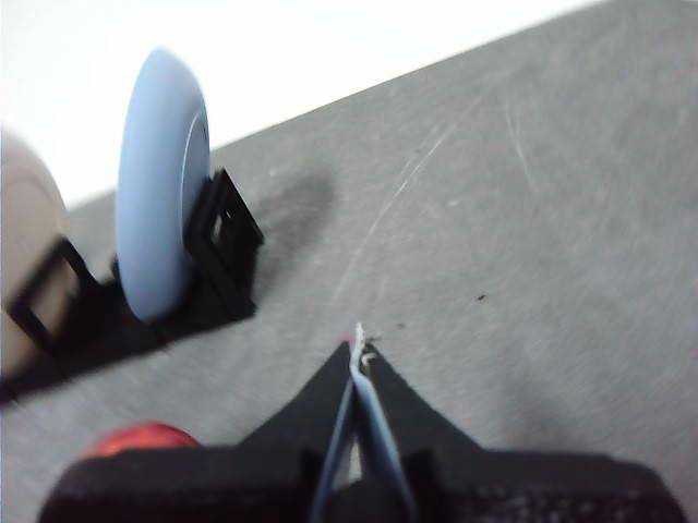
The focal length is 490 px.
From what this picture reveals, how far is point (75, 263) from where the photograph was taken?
47.0cm

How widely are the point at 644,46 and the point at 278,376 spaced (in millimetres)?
489

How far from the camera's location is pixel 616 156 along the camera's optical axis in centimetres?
37.2

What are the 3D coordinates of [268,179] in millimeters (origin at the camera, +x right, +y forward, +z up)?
(-107, 591, 97)

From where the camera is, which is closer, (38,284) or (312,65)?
(38,284)

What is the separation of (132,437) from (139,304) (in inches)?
5.14

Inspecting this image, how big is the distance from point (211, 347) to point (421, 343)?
166mm

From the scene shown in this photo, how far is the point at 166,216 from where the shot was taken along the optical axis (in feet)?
1.041

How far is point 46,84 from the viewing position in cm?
69.4

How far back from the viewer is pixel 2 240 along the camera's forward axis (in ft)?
1.214

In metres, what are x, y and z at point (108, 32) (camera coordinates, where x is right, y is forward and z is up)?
(-0.335, 0.665, 0.307)

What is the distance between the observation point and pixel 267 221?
504 millimetres

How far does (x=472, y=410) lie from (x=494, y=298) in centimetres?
8.1

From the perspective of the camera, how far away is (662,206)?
0.312m

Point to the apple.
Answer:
(143, 439)

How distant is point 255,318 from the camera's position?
377 mm

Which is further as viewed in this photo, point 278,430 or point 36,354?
point 36,354

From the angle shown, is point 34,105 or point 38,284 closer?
point 38,284
